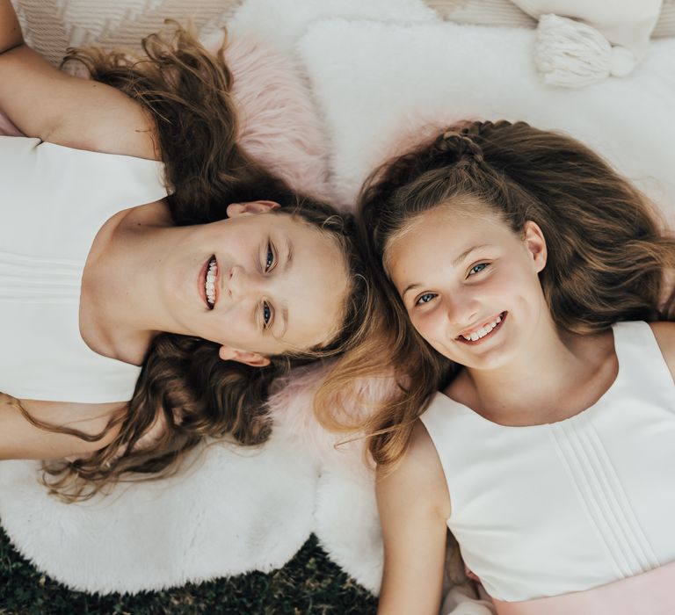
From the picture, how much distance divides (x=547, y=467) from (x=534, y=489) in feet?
0.22

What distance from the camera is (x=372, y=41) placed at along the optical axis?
226cm

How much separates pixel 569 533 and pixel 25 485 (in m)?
1.63

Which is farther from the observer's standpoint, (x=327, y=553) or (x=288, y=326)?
(x=327, y=553)

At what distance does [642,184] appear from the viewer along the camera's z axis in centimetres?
220

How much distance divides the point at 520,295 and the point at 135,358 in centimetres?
116

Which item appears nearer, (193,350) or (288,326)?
(288,326)

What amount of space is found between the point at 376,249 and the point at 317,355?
0.36m

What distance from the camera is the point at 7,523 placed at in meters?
2.20

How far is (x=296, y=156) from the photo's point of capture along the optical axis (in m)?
2.17

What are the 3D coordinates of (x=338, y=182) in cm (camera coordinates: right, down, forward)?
(0, -39, 222)

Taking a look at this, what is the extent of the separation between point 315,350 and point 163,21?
114 centimetres

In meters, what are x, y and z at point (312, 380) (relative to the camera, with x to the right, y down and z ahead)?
(-0.08, 0.23, 2.20)

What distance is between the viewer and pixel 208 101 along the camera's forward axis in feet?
6.84

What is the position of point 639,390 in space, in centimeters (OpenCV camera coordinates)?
(82, 22, 192)

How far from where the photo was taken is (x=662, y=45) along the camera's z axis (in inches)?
89.3

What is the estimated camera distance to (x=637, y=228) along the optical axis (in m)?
2.11

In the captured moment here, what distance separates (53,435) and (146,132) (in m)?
0.92

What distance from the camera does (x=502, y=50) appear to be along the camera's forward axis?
227cm

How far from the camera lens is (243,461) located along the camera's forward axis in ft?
7.38
